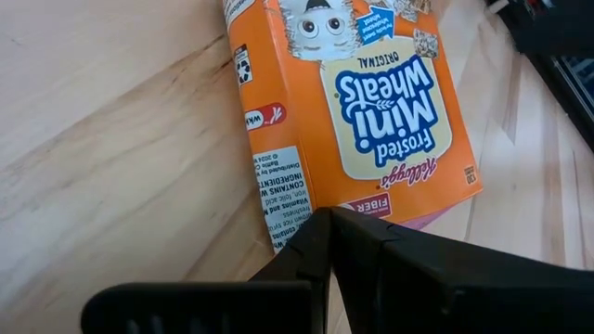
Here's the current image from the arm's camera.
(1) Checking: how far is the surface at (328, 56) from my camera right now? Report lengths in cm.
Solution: Approximately 11.0 centimetres
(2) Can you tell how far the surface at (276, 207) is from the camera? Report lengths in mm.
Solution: Approximately 106 millimetres
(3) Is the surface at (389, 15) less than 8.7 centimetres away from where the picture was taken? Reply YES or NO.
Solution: NO
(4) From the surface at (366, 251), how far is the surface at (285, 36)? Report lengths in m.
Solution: Approximately 0.078 metres
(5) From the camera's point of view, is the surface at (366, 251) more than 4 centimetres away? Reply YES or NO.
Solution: YES
